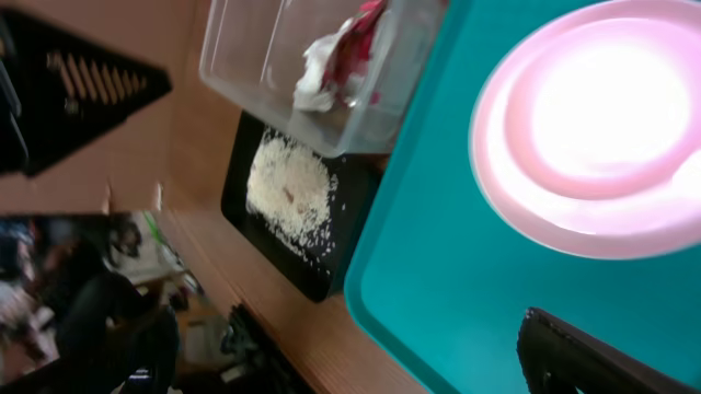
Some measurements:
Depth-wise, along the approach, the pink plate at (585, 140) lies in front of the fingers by 198 mm.
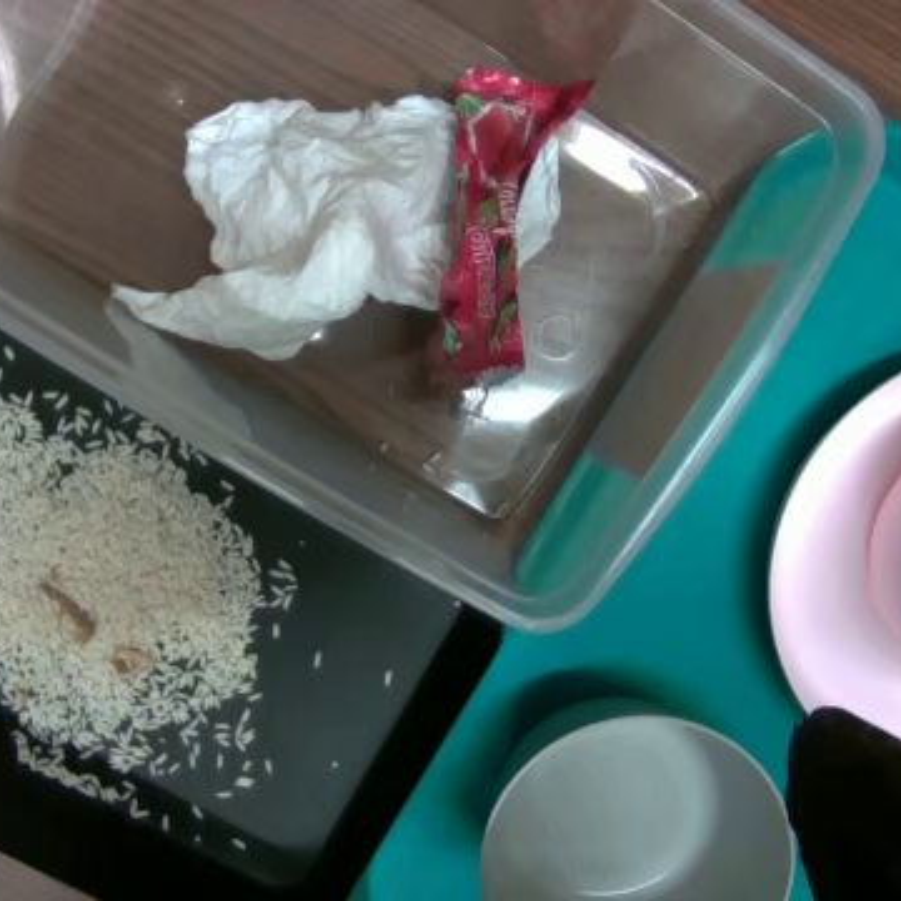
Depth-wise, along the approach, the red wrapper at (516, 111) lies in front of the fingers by 253 mm.
